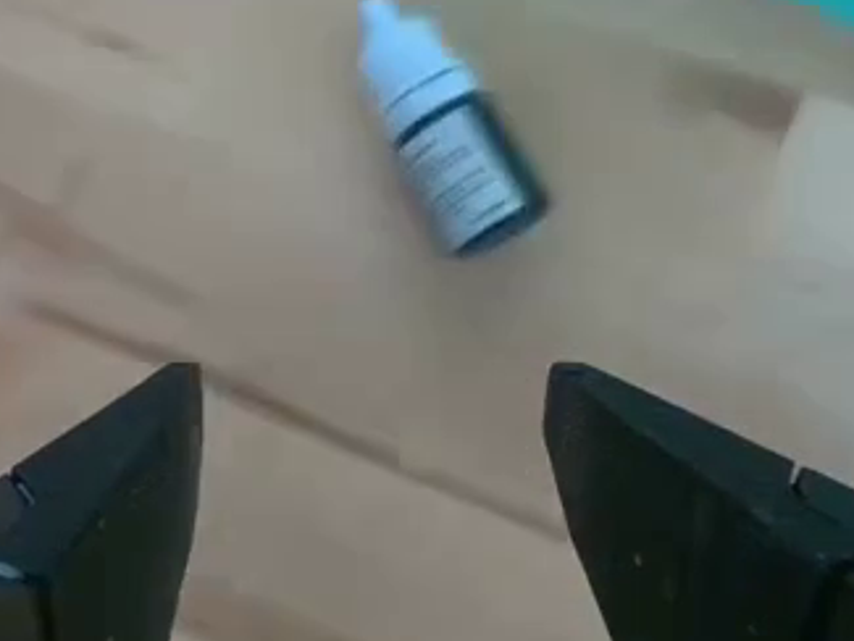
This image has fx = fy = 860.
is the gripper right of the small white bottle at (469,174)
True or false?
false
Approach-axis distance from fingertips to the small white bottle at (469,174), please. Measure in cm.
Around 4 cm forward.
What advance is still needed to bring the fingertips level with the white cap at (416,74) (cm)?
5 cm from the fingertips.
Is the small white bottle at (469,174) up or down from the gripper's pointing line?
It's up in the gripper's frame.
